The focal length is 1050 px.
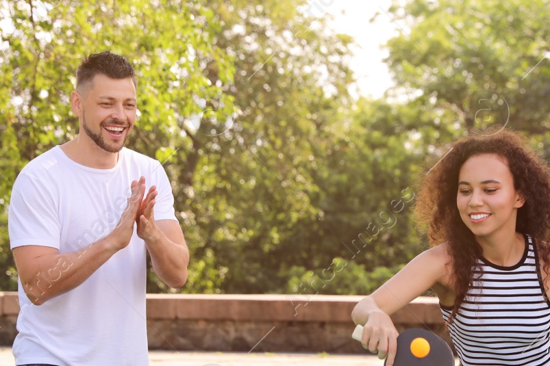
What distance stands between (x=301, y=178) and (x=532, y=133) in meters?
4.04

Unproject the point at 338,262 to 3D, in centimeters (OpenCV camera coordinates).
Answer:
(107, 133, 1753)

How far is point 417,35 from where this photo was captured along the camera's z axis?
19247 mm

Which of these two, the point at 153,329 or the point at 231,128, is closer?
the point at 153,329

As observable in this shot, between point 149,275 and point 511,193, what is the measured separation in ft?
46.7

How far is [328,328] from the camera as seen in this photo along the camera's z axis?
41.0 ft

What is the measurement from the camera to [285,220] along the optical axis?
18.6 m

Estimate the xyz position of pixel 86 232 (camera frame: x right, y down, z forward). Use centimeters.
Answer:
(-70, 19, 396)

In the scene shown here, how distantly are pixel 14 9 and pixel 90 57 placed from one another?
671 cm

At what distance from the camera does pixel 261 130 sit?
60.8ft

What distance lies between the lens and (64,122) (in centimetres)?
1046

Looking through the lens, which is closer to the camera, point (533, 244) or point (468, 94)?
point (533, 244)

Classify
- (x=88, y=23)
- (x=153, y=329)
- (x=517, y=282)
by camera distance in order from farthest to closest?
(x=153, y=329) > (x=88, y=23) > (x=517, y=282)

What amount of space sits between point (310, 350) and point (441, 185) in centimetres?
892

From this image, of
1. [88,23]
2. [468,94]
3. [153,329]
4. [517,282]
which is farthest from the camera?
[468,94]

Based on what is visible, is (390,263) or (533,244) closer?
(533,244)

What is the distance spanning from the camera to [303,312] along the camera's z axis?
40.8ft

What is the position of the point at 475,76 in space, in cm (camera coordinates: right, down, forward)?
(339, -180, 1777)

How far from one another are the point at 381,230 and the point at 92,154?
546 inches

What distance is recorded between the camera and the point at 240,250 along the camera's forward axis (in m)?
18.8

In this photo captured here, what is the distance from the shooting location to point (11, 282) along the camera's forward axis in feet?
62.8

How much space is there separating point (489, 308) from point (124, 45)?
7238 millimetres

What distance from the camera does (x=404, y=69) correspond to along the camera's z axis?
18.5m
